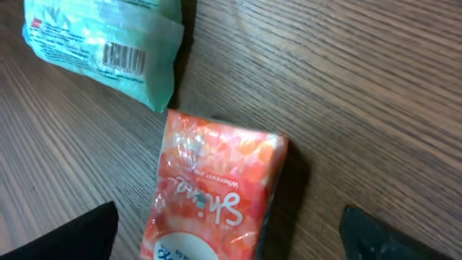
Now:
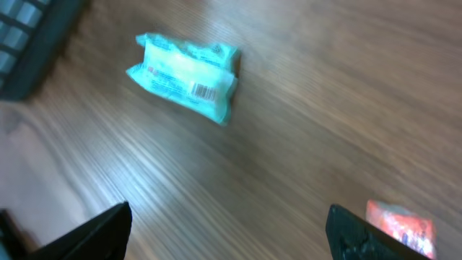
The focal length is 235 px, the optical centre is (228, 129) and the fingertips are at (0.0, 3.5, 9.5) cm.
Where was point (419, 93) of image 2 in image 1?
out of view
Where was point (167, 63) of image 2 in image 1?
[59, 9]
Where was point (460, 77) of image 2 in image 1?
out of view
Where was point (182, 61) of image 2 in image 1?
[82, 3]
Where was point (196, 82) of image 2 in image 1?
[109, 41]
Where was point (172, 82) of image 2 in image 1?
[71, 44]
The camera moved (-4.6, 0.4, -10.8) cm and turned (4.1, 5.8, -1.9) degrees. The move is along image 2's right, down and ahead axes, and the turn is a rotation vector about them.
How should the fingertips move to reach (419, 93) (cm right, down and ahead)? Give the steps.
Match in image 1: out of view, so can't triangulate
Estimated depth ≈ 19.9 cm
Right of the camera = (x − centre x) × depth / focal length = (419 − 228) × 19.9 / 235 = 16.2 cm
Down from the camera = (y − centre y) × depth / focal length = (93 − 129) × 19.9 / 235 = -3.0 cm
From the fingertips = (right, down, depth) − fingertips = (16.2, -3.0, 19.9) − (0.0, 3.5, 9.5) = (16.2, -6.5, 10.4) cm
Would the fingertips close on that exact spot? no
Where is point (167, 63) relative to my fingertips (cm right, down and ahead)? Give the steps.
Match in image 1: (59, 9)
Lens distortion: small
With the camera's turn undone = (59, 9) rotated by (-4.1, -5.8, 1.9) degrees = (31, 15)
Parallax in x = 31 − 167 = -136 px
Pixels from centre = 31 − 228 = -197 px
Depth = (focal length × move right − pixels from centre × move ahead) / parallax = (235 × (-4.6) − (-197) × (-10.8)) / (-136) = (-1081 − 2127.6) / (-136) = -3208.6 / (-136) = 23.6 cm
Right of the camera = (x − centre x) × depth / focal length = (167 − 228) × 23.6 / 235 = -6.1 cm
Down from the camera = (y − centre y) × depth / focal length = (63 − 129) × 23.6 / 235 = -6.6 cm
From the fingertips = (right, down, depth) − fingertips = (-6.1, -6.6, 23.6) − (0.0, 3.5, 9.5) = (-6.1, -10.1, 14.1) cm
Would the fingertips close on that exact spot? no
